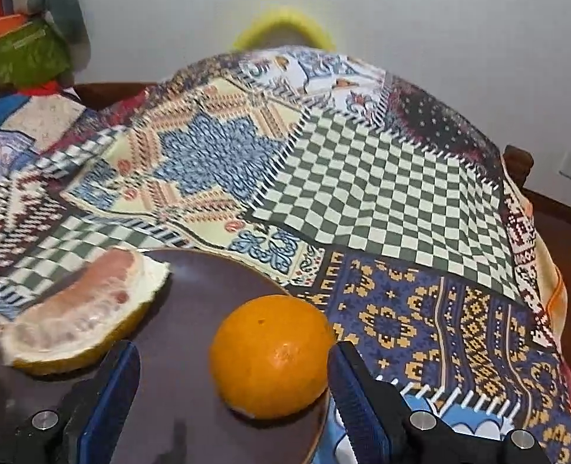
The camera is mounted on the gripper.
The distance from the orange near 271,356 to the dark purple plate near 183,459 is 0.072 metres.
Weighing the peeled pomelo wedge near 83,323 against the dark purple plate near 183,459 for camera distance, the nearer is the dark purple plate.
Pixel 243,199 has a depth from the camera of 0.325 metres.
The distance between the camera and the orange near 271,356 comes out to 0.155 metres.
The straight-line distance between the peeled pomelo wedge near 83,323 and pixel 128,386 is 0.113 metres.
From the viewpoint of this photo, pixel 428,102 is 0.482 metres away.
